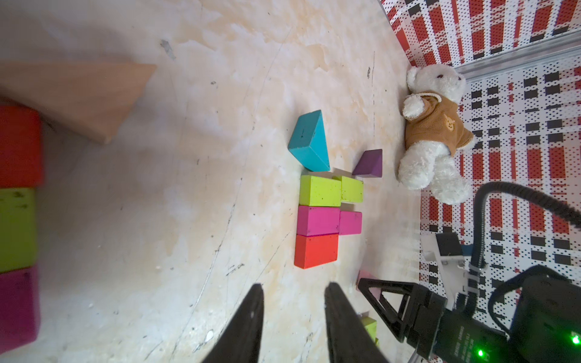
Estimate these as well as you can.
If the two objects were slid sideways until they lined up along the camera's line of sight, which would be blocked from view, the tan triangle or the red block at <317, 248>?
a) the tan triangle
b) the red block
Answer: b) the red block
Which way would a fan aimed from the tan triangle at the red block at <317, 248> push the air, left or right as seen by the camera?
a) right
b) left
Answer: a) right
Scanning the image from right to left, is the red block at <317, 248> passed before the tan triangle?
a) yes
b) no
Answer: a) yes
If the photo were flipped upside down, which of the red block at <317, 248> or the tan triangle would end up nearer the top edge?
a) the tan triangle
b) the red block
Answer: b) the red block
